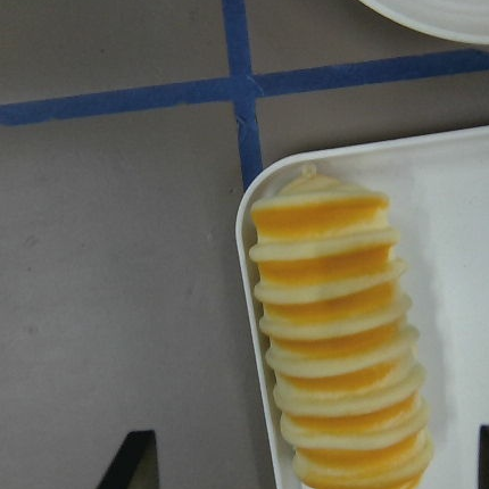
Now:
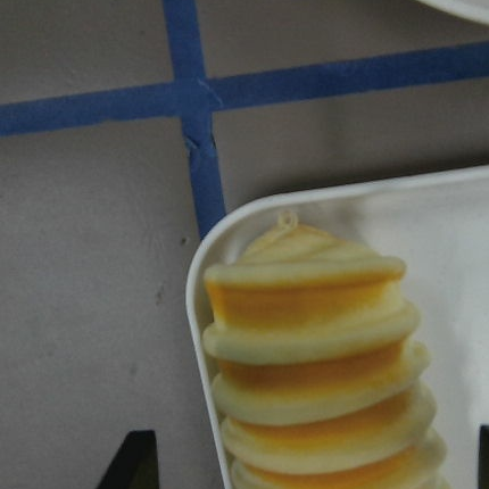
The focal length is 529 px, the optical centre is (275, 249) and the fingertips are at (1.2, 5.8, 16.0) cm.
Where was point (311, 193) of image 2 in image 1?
[324, 152]
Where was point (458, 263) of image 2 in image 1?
[426, 204]
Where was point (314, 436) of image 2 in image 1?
[329, 312]
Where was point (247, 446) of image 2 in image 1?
[281, 326]
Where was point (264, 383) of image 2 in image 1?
[296, 277]
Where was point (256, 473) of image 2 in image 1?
[286, 347]
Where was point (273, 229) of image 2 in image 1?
[299, 177]
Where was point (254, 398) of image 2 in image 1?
[288, 286]
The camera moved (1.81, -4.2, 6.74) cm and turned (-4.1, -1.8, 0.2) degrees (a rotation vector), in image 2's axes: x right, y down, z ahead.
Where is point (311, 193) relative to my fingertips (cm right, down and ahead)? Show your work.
Match in image 1: (324, 152)
Lens distortion: small
With the camera's turn undone = (324, 152) rotated by (4.1, 1.8, -0.2) degrees = (341, 112)
Shift in y = 112 - 193 = -81 px
Pixels from centre = 112 - 249 = -137 px
Depth = (focal length · move down - pixels from centre · move ahead) / shift = (529 · (-4.2) - (-137) · 6.74) / (-81) = (-2221.8 - (-923.38)) / (-81) = -1298.42 / (-81) = 16.0 cm
Right of the camera = (x - centre x) · depth / focal length = (311 - 275) · 16.0 / 529 = 1.1 cm
Down from the camera = (y - centre y) · depth / focal length = (193 - 249) · 16.0 / 529 = -1.7 cm
Offset = (right, down, depth) - fingertips = (1.1, -1.7, 16.0) - (1.2, 5.8, 16.0) = (-0.1, -7.5, 0.0) cm
Would the fingertips close on that exact spot? no
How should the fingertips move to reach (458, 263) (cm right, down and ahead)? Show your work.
Match in image 1: (426, 204)
Lens distortion: small
With the camera's turn undone = (426, 204) rotated by (4.1, 1.8, -0.2) degrees = (445, 164)
Shift in y = 164 - 263 = -99 px
Pixels from centre = 164 - 249 = -85 px
Depth = (focal length · move down - pixels from centre · move ahead) / shift = (529 · (-4.2) - (-85) · 6.74) / (-99) = (-2221.8 - (-572.9)) / (-99) = -1648.9 / (-99) = 16.7 cm
Right of the camera = (x - centre x) · depth / focal length = (458 - 275) · 16.7 / 529 = 5.8 cm
Down from the camera = (y - centre y) · depth / focal length = (263 - 249) · 16.7 / 529 = 0.4 cm
Offset = (right, down, depth) - fingertips = (5.8, 0.4, 16.7) - (1.2, 5.8, 16.0) = (4.6, -5.4, 0.7) cm
Would the fingertips close on that exact spot? no
